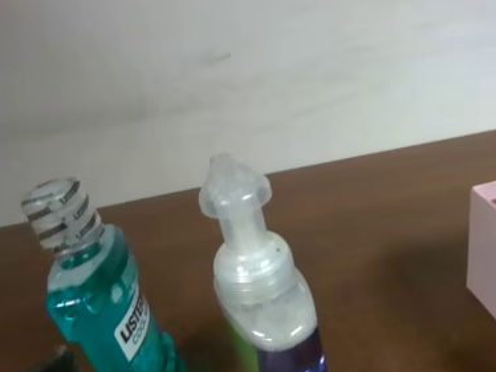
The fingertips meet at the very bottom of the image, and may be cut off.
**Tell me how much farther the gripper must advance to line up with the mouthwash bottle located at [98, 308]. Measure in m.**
Only counting the approach direction, the mouthwash bottle located at [98, 308] is forward of the fingertip plane by 0.115 metres.

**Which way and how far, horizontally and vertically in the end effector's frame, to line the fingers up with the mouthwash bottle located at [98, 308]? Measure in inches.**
The in-plane displacement from the gripper axis to the mouthwash bottle located at [98, 308] amounts to 4.2 inches to the left and 2.9 inches down.

